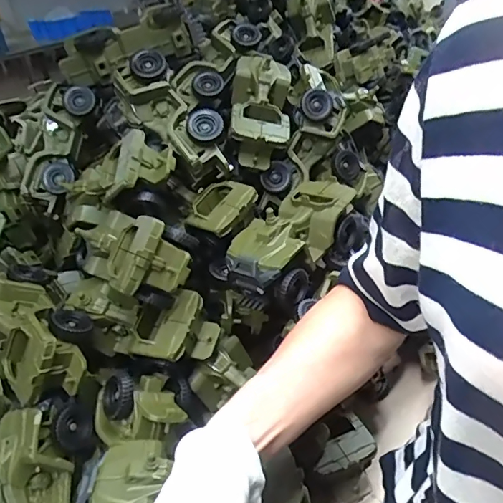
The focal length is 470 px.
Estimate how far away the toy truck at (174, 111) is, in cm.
57.5
